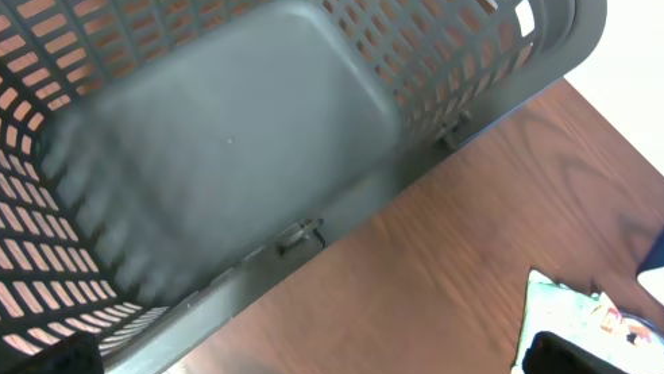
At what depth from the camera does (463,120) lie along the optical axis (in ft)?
0.81

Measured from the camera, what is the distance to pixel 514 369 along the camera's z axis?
50.6 cm

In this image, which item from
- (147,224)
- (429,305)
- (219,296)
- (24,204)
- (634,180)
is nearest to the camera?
(219,296)

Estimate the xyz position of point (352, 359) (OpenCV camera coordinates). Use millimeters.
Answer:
(22, 188, 471)

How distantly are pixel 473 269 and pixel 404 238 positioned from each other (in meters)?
0.09

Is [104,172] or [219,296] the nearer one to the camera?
[219,296]

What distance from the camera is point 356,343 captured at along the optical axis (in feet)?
1.56

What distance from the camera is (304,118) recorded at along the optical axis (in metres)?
0.52

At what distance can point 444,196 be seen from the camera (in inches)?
21.27

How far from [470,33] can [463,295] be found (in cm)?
29.0

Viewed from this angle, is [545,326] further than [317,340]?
Yes

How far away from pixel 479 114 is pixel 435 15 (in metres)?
0.20

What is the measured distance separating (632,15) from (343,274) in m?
0.44

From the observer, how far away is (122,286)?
0.43 meters

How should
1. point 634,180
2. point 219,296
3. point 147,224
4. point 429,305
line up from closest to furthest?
point 219,296, point 147,224, point 429,305, point 634,180

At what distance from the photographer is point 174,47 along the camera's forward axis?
19.52 inches

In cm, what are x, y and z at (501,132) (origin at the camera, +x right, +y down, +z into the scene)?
(21.7, -6.9, 57.9)

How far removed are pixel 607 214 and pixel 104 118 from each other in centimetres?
62.8

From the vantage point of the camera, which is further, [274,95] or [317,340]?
[274,95]

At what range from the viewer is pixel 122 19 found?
1.302 ft

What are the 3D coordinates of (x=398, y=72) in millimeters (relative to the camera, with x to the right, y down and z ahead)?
(76, -132, 514)

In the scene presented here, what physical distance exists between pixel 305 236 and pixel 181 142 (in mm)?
324

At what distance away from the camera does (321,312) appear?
0.48 metres
